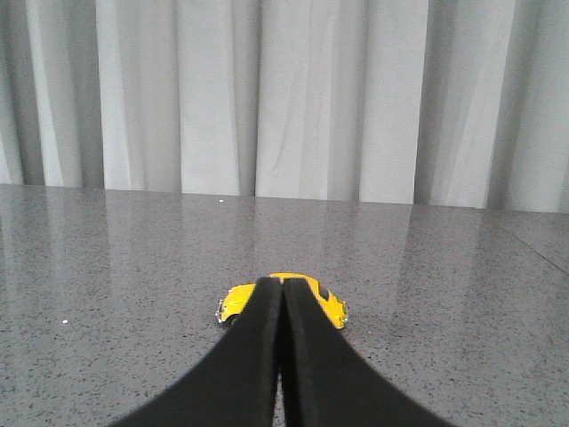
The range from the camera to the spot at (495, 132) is seven hundred fifty-eight millimetres.
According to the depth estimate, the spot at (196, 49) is seven hundred thirteen millimetres from the camera.
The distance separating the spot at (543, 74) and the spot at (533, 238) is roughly two hundred seventy-seven millimetres.
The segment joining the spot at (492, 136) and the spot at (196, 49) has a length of five hundred thirteen millimetres.
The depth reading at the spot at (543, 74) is seven hundred twelve millimetres.
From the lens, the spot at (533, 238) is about six hundred thirty-four millimetres away.
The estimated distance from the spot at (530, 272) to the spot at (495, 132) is three hundred twenty-four millimetres.
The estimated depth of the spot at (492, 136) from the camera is seven hundred forty millimetres.
